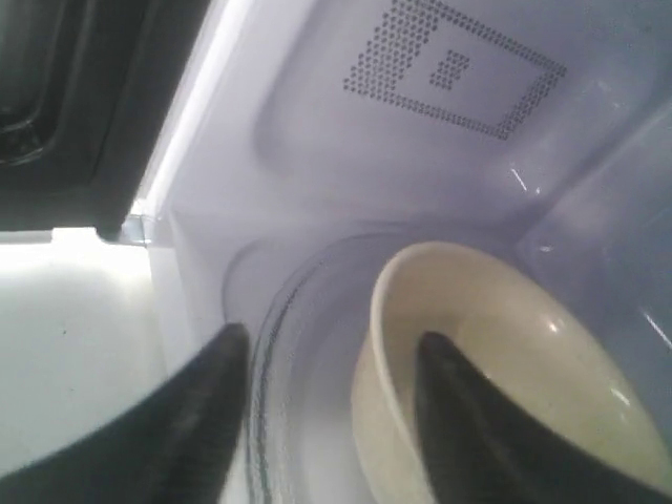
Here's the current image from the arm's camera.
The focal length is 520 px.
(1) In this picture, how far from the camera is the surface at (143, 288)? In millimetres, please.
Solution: The surface at (143, 288) sits about 255mm away.
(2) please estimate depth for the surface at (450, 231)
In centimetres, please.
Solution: Somewhere near 34.4cm.
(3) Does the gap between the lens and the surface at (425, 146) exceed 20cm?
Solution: Yes.
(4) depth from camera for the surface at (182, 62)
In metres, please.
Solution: 0.192m.
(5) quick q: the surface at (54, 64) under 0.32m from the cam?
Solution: Yes.
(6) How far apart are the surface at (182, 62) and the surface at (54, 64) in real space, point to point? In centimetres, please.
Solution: They're about 4.5cm apart.
